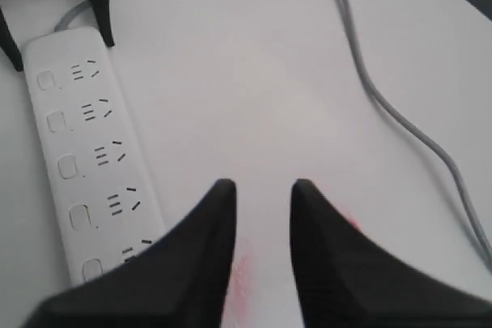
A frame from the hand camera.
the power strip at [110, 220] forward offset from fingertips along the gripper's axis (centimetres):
15.8
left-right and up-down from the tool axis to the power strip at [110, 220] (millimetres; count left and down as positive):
(+112, +106)
